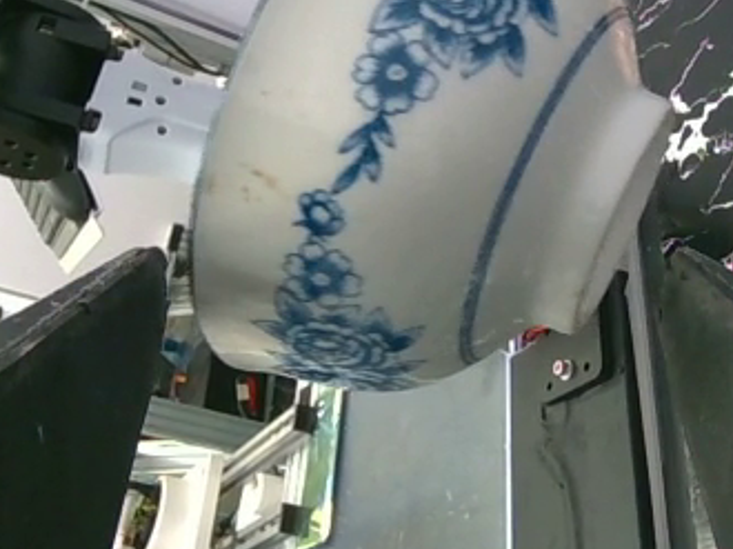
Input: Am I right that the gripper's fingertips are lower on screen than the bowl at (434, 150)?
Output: Yes.
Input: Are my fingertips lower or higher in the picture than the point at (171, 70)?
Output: Lower.
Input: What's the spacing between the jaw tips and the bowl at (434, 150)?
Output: 0.028 meters.
